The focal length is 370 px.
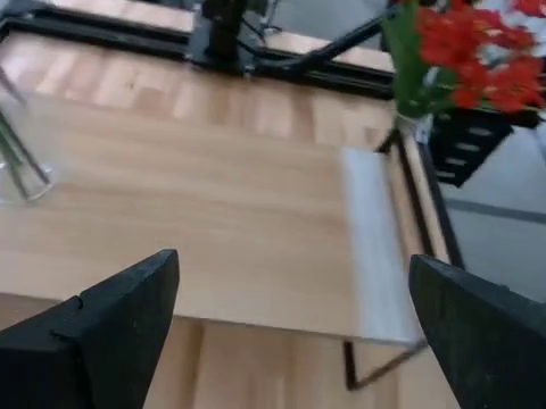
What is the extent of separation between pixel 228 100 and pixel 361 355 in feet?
1.434

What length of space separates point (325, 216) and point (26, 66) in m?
0.550

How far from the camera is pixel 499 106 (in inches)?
12.53

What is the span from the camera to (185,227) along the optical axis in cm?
28.8

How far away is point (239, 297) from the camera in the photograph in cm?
26.3

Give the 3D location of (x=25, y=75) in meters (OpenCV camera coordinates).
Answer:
(-0.383, -0.200, 0.558)

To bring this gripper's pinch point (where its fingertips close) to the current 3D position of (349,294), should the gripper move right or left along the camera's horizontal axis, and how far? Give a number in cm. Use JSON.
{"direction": "right", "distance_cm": 5.0}

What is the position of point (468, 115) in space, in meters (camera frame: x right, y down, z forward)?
(0.384, -0.176, 0.729)

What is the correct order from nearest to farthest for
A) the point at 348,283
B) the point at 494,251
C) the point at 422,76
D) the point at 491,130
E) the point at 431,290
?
the point at 431,290 < the point at 348,283 < the point at 422,76 < the point at 491,130 < the point at 494,251

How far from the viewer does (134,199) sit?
29.2cm

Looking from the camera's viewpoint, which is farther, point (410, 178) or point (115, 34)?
point (115, 34)

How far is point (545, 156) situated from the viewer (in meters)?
2.303

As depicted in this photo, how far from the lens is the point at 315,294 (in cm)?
27.6

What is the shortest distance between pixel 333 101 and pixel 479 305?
631 millimetres

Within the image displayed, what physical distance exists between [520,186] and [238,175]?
2247mm

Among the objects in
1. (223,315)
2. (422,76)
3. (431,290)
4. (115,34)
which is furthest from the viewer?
(115,34)

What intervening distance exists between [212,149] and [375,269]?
179 millimetres

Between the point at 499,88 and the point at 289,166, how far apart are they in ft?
0.630

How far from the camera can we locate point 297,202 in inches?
12.85

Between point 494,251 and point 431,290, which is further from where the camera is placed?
point 494,251

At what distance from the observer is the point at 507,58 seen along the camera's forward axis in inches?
13.25

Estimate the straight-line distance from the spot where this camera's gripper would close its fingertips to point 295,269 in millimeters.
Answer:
179

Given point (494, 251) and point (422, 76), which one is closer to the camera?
point (422, 76)

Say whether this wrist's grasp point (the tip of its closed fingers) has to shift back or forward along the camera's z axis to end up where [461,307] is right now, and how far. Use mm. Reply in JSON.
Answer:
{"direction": "back", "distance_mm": 24}

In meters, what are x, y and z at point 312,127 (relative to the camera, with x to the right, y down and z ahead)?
(0.065, -0.128, 0.616)

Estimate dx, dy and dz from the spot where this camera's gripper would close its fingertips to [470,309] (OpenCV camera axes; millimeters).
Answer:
(36, 4, -27)

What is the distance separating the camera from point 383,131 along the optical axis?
647mm
